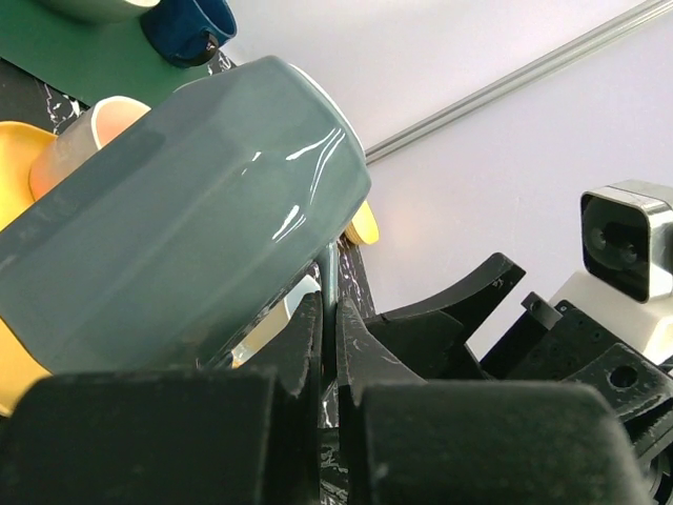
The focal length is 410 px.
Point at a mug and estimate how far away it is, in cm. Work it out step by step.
Position in the image: (185, 31)
Opposite edges: (145, 33), (235, 33)
Size in the image = 235 - 145 = 90 px
Real size: about 11.0 cm
Depth = focal length * real size / size in the image = 410 * 11.0 / 90 = 50.1 cm
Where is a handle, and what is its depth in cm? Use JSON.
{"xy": [202, 58], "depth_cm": 49.9}
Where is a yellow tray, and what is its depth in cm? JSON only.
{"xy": [24, 141], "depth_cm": 31.5}
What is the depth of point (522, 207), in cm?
80.4
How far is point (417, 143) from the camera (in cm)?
96.5
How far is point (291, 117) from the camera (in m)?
0.12
